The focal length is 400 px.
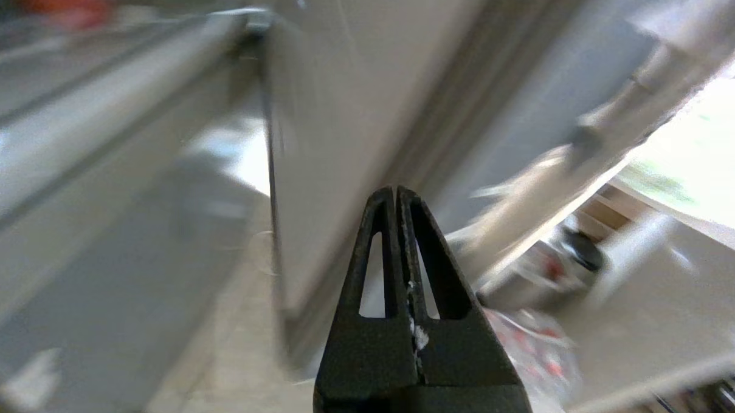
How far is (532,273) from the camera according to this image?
1304 millimetres

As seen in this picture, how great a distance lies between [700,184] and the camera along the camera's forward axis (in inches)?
27.32

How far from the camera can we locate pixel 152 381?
664 millimetres

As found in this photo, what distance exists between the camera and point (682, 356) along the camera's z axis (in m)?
1.128

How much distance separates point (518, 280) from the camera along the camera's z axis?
4.370ft

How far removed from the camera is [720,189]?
715mm

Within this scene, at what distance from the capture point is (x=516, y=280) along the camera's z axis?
1333mm

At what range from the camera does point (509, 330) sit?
4.381 ft

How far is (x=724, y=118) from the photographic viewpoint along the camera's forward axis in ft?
2.029
